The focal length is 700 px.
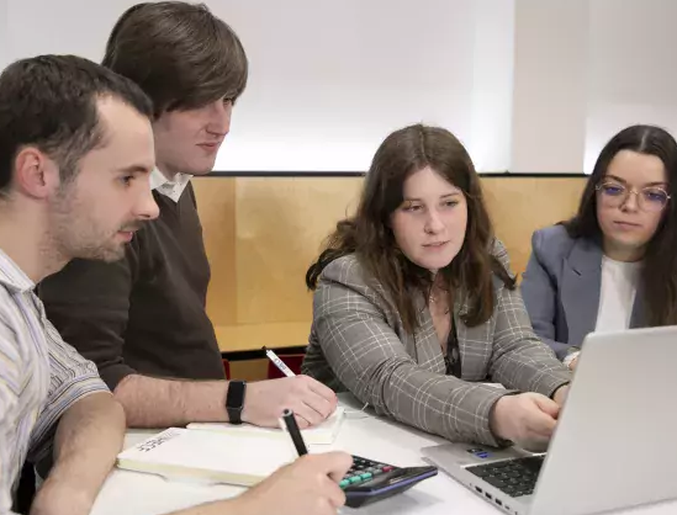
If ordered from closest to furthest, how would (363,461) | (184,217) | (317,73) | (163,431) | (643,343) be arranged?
(643,343) → (363,461) → (163,431) → (184,217) → (317,73)

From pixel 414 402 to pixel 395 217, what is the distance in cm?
47

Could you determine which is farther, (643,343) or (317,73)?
(317,73)

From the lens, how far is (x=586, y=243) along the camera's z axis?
6.72 ft

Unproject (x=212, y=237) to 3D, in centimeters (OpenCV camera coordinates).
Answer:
(-54, -9, 299)

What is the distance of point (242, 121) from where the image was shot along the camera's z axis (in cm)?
329

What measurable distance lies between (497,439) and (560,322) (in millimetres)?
996

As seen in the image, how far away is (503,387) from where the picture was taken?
1450 mm

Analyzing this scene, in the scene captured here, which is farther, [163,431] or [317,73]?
[317,73]

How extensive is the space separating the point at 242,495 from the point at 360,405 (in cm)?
59

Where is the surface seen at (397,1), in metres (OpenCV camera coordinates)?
(0.30, -1.28, 3.50)

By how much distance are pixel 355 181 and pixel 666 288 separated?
1571mm

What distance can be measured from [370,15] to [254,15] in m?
0.59

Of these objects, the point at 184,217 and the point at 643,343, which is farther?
the point at 184,217

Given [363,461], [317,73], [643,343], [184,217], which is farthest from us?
[317,73]

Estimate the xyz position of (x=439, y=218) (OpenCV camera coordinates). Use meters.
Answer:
(0.21, -0.08, 1.46)

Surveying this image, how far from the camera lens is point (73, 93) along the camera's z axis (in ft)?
2.77

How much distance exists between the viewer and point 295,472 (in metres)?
0.78

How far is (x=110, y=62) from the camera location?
139 cm

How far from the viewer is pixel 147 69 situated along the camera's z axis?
4.41 ft

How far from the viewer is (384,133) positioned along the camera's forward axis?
3.56 metres

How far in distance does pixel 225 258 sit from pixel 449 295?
166cm

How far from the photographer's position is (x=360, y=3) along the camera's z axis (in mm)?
3426
